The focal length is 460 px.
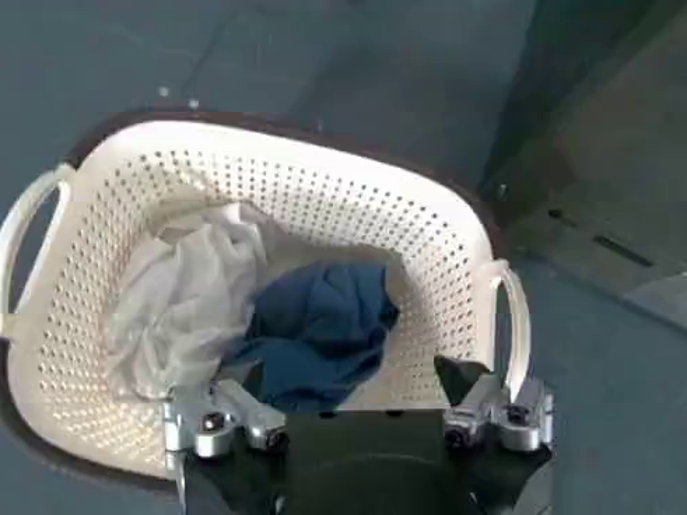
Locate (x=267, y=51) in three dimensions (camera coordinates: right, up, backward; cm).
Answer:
(-8.6, 23.5, -52.3)

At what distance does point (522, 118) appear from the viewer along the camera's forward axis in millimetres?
525

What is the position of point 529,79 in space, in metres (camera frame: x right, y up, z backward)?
(0.218, 0.209, -0.546)

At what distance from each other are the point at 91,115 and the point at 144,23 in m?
0.132

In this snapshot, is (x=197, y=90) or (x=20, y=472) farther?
(x=197, y=90)

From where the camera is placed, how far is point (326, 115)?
0.504 metres

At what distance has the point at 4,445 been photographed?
1.182 ft

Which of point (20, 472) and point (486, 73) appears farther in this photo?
point (486, 73)

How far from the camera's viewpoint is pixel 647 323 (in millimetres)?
461

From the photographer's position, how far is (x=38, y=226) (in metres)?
0.406

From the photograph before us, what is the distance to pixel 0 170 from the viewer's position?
440 mm

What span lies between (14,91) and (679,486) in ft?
2.438

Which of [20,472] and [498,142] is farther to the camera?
[498,142]

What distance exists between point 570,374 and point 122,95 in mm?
530

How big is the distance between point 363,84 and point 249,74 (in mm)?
127

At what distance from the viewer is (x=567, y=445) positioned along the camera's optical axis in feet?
1.347

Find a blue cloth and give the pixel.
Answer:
(326, 322)

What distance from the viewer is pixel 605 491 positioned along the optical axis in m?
0.401

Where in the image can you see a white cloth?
(186, 302)
